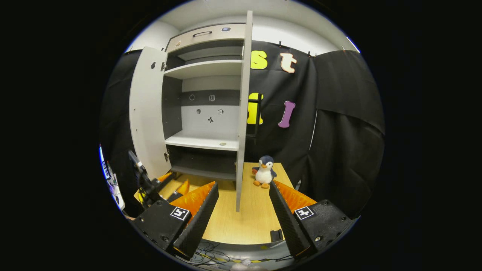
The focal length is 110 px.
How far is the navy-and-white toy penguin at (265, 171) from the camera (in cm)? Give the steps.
Actual size ≈ 14.0 cm
Opposite edges: (253, 173), (274, 171)
Size in the image = √((274 − 253)² + (173 − 171)²) = 21 px
Depth = focal length × actual size ÷ size in the image = 110 × 14.0 ÷ 21 = 73.3 cm
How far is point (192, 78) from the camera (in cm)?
65.1
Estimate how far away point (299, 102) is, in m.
1.02
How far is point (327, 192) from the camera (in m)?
0.79
